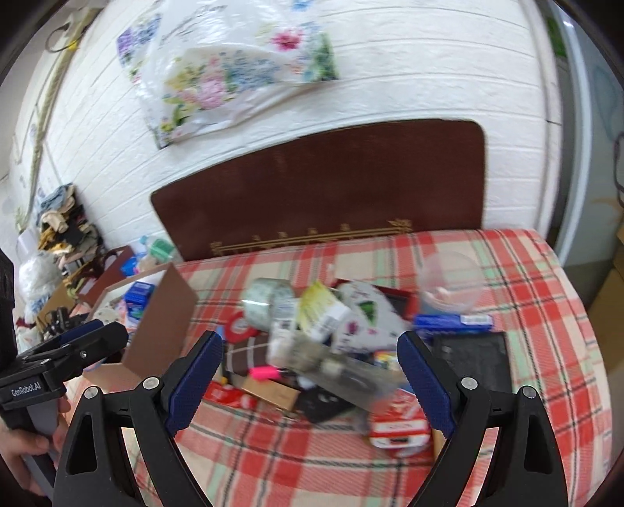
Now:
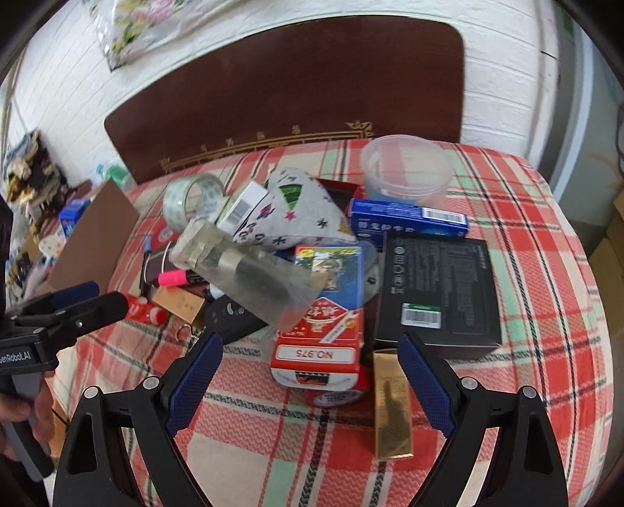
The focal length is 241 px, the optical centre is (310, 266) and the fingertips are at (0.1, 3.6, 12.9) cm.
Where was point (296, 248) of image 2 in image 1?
[375, 353]
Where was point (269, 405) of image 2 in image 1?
[359, 462]
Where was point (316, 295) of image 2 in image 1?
[395, 388]
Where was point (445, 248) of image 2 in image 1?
[476, 342]
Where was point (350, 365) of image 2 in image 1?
[423, 430]
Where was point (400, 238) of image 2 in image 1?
[445, 338]
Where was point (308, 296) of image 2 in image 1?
[390, 389]
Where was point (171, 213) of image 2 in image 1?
[253, 315]
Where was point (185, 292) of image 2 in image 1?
[278, 384]
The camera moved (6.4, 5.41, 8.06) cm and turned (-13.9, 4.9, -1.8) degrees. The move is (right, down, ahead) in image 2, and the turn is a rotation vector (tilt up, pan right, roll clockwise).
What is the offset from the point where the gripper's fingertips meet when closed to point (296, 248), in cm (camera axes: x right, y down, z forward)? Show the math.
Match in image 1: (375, 353)
Lens distortion: too large to triangulate
Estimated depth: about 20.7 cm
Right of the camera = (x - centre x) * depth / focal length = (296 - 310) * 20.7 / 241 = -1.2 cm
Down from the camera = (y - centre y) * depth / focal length = (248 - 266) * 20.7 / 241 = -1.5 cm
Offset = (right, down, depth) - fingertips = (-1.2, -1.5, 20.7) - (0.1, 3.6, 12.9) = (-1.3, -5.1, 7.8) cm
Between the fingers? no
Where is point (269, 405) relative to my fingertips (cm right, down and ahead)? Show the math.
Match in image 1: (359, 462)
Lens distortion: too large to triangulate
Estimated depth: about 17.2 cm
Right of the camera: about -3.4 cm
Down from the camera: about 11.3 cm
Offset = (right, down, depth) - fingertips = (-3.4, 11.3, 17.2) - (0.1, 3.6, 12.9) = (-3.5, 7.7, 4.3) cm
Between the fingers? no
